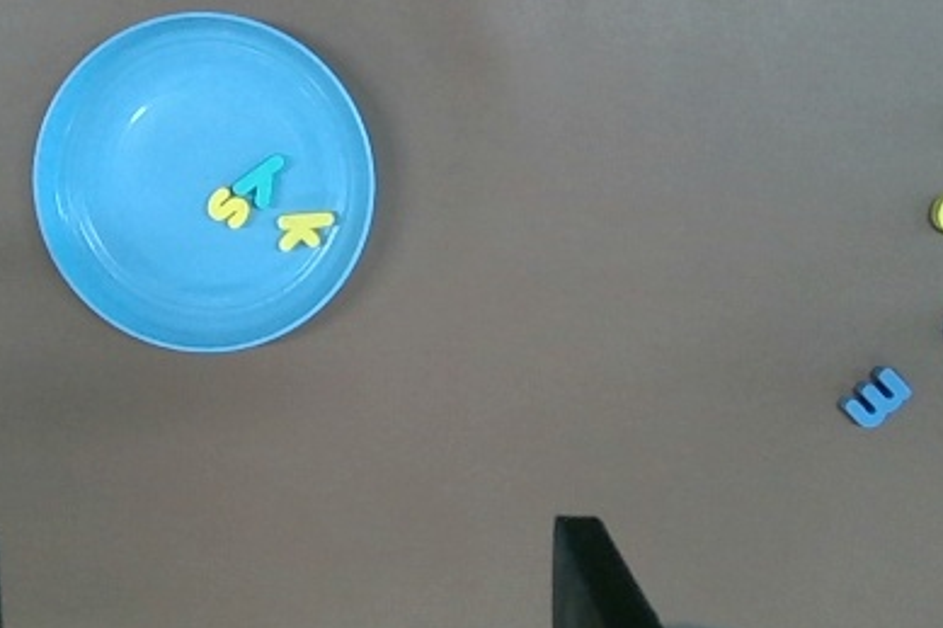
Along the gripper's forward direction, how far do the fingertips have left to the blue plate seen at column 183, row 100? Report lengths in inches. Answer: 15.7
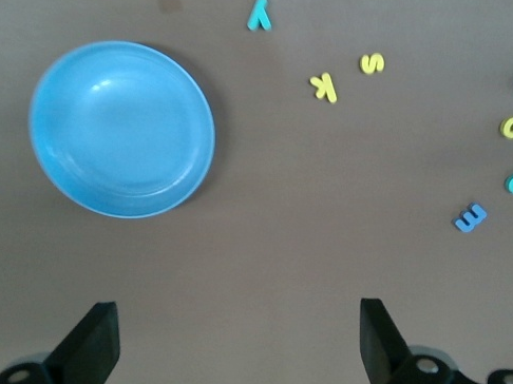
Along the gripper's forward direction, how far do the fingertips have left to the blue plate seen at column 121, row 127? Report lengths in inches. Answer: 11.9
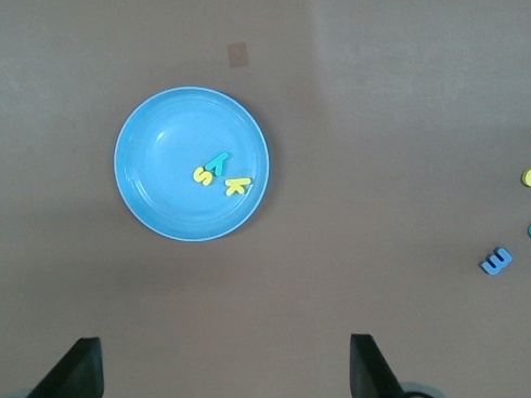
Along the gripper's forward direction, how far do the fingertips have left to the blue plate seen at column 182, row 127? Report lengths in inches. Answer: 15.4
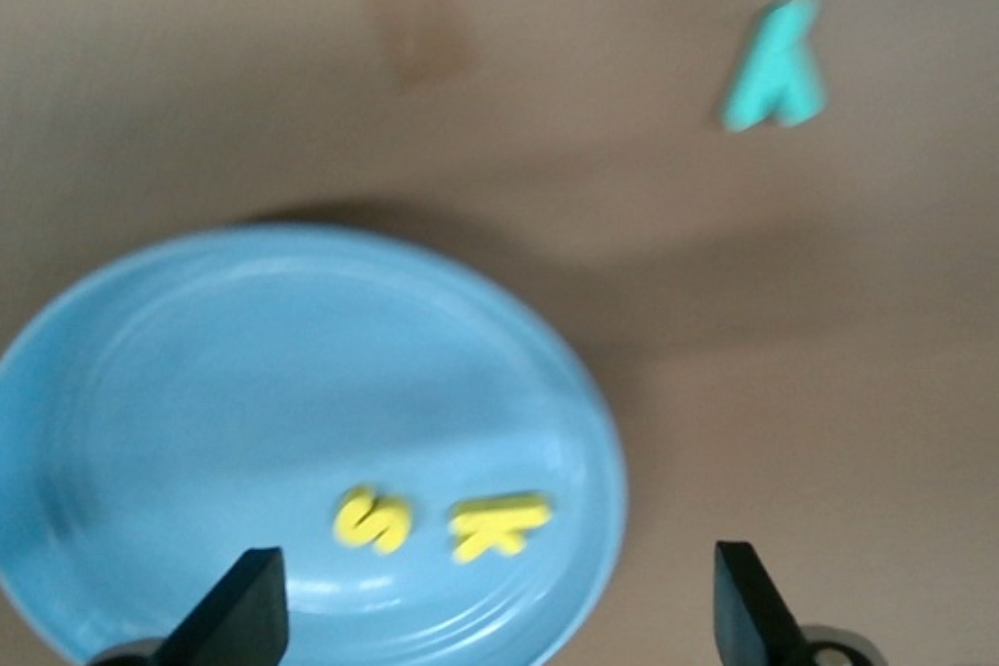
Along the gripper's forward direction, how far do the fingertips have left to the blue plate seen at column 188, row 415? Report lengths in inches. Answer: 2.6
